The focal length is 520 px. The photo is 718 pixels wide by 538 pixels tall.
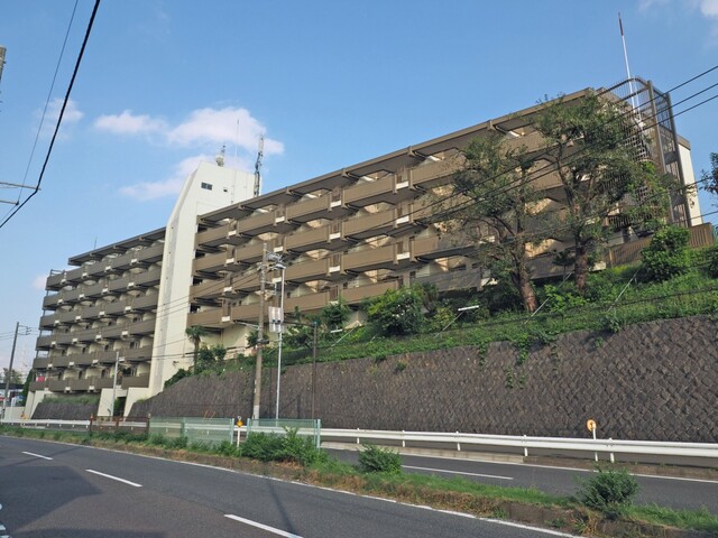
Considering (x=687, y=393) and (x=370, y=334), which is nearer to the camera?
(x=687, y=393)

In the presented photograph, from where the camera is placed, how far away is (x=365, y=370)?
87.2ft

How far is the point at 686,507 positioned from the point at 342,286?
30.9 meters

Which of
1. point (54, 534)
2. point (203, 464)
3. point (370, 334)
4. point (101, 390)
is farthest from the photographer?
point (101, 390)

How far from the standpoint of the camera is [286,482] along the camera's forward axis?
35.2ft

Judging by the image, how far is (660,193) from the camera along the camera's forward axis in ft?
66.5

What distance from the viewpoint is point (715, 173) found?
61.9ft

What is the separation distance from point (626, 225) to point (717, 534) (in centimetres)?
2265

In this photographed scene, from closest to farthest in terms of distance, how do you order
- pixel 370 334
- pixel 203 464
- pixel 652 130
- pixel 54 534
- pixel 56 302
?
pixel 54 534 → pixel 203 464 → pixel 652 130 → pixel 370 334 → pixel 56 302

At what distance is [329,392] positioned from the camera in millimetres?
27891

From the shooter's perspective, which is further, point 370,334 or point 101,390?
point 101,390

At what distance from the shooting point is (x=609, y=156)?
20812 mm

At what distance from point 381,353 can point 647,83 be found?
17946mm

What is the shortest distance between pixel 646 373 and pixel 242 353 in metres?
31.3

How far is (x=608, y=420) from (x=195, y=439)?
1307 cm

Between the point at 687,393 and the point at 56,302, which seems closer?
the point at 687,393

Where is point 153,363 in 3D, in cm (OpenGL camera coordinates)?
(-1867, -860, -4738)

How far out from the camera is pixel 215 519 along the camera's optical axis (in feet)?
23.1

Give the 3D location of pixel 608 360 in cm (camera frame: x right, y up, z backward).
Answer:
(834, -305, -1745)

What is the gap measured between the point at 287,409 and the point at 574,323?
1726 cm

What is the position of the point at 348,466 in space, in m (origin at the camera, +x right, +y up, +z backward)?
(-0.22, -4.17, -10.99)

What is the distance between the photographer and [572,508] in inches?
247

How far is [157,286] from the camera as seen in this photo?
2032 inches
